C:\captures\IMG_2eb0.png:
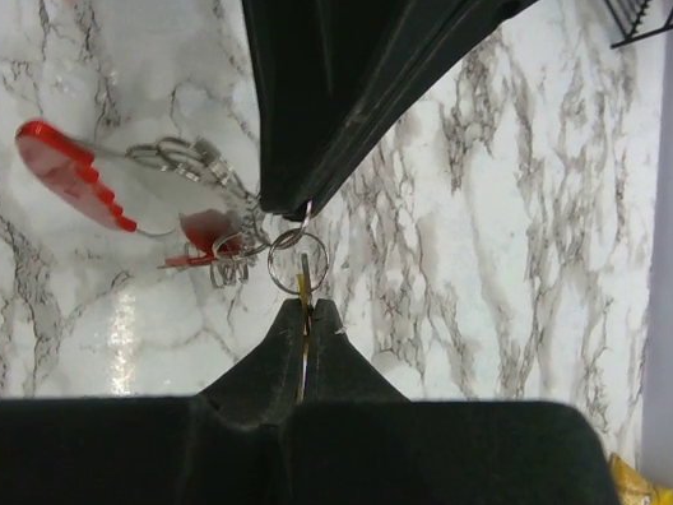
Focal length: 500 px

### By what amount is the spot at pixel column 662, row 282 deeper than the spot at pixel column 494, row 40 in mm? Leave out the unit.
156

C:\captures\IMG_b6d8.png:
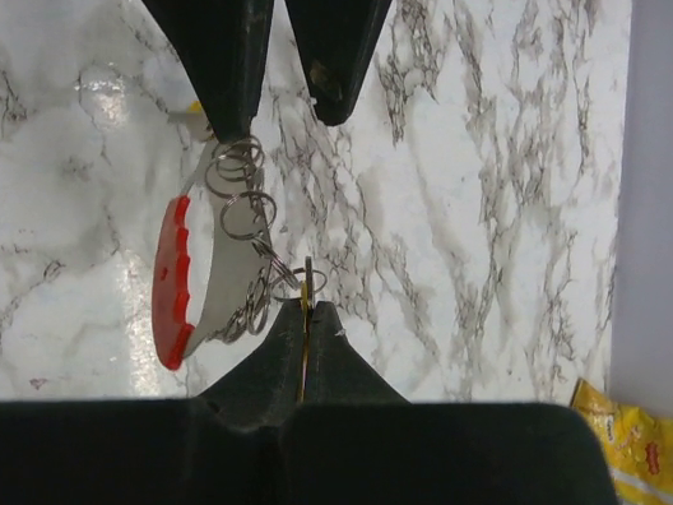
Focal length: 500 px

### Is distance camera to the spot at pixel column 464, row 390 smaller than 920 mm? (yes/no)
Yes

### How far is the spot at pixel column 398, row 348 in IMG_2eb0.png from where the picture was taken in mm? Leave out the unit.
392

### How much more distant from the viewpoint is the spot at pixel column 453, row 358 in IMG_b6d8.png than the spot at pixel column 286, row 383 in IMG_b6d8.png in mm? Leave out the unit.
388

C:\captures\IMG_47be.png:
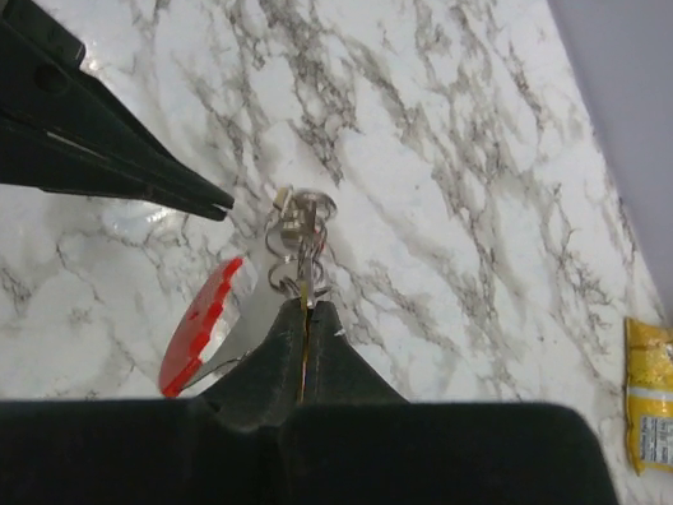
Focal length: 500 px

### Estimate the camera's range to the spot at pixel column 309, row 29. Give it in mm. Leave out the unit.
451

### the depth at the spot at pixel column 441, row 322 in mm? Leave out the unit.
484

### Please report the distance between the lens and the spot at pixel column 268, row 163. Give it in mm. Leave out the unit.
429

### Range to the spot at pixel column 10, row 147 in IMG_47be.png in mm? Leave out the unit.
140

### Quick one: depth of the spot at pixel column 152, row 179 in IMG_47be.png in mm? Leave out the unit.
173

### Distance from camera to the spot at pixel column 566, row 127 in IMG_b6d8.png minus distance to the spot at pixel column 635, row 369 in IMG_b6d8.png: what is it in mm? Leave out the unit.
-79

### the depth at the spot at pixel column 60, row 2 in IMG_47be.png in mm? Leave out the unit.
375

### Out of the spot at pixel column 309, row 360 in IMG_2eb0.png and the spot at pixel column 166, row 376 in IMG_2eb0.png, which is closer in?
spot at pixel column 309, row 360 in IMG_2eb0.png

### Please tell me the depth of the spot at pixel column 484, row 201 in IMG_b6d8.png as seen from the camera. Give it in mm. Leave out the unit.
469

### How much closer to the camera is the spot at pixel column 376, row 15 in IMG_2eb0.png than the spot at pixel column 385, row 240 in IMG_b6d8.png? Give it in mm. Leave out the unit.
295

